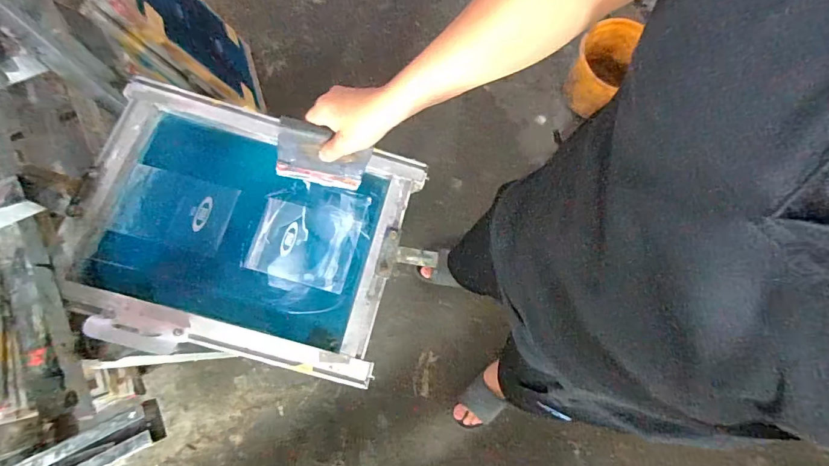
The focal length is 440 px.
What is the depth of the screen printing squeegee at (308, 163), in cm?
60.8
